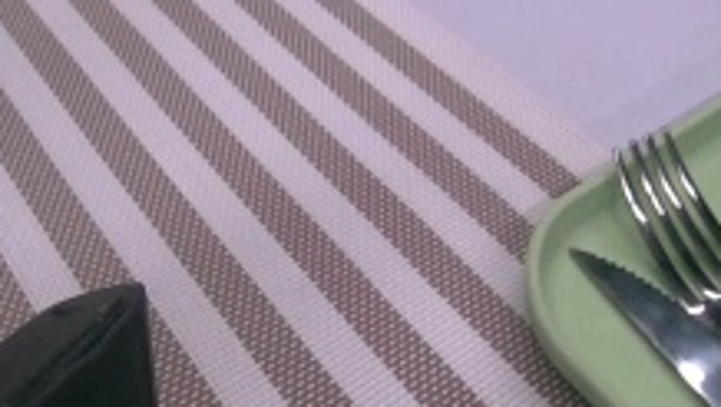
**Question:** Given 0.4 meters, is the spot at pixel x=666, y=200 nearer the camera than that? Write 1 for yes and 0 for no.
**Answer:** 1

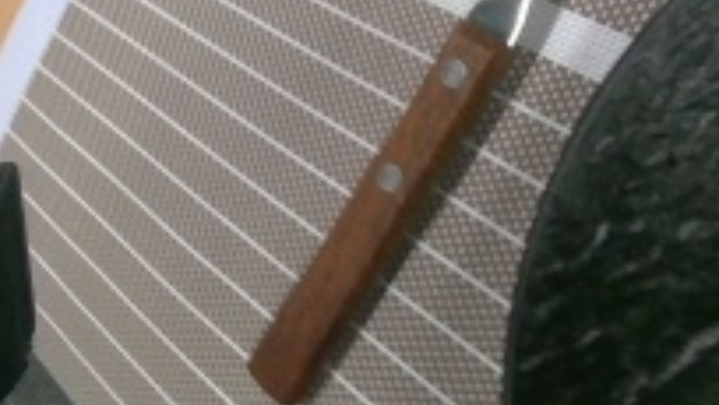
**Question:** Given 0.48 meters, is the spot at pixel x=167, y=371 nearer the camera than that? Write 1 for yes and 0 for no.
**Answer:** 1

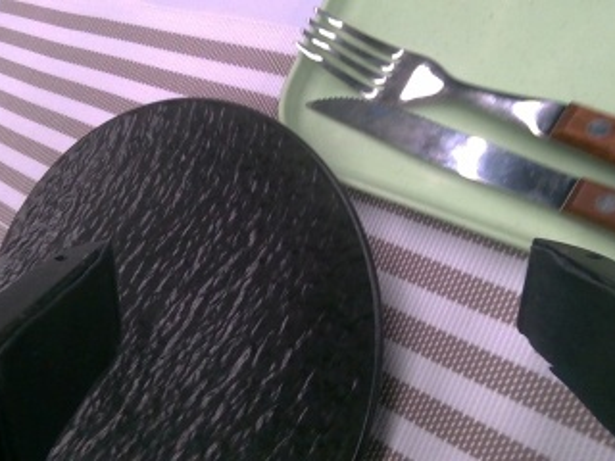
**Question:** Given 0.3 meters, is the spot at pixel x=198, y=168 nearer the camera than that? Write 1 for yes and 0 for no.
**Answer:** 1

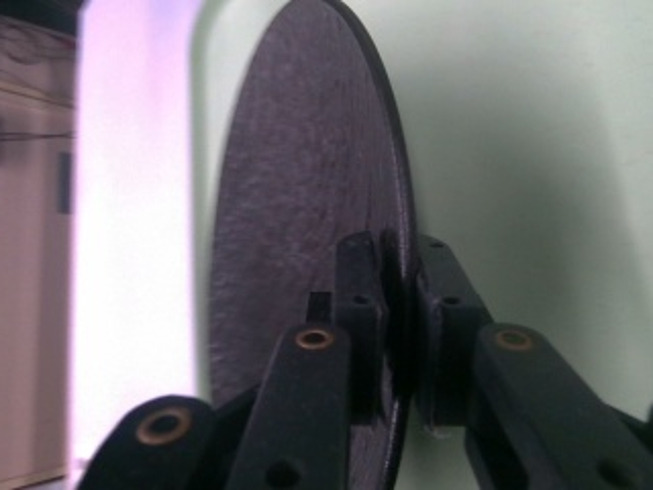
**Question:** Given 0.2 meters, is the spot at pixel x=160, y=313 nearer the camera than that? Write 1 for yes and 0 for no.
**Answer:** 0

